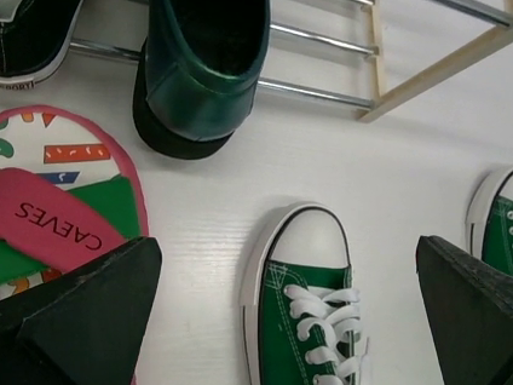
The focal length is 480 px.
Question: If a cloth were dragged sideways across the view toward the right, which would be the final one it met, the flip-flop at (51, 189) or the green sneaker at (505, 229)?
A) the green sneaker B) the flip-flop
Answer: A

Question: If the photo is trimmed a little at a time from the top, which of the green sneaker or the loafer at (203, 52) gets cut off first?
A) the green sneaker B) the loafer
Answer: B

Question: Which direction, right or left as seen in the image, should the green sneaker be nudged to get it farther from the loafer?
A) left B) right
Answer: B

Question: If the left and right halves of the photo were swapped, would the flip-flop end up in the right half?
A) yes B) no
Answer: A

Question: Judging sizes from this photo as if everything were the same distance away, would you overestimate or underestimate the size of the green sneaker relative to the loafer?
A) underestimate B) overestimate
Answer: A

